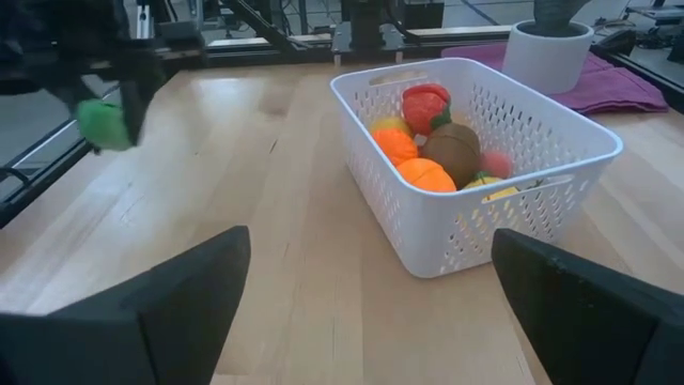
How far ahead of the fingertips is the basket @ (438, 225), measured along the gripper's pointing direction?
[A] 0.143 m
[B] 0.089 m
[B]
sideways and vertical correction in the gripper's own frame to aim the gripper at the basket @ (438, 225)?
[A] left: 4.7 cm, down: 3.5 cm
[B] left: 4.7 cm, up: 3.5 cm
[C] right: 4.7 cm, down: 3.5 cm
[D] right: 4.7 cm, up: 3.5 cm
[C]
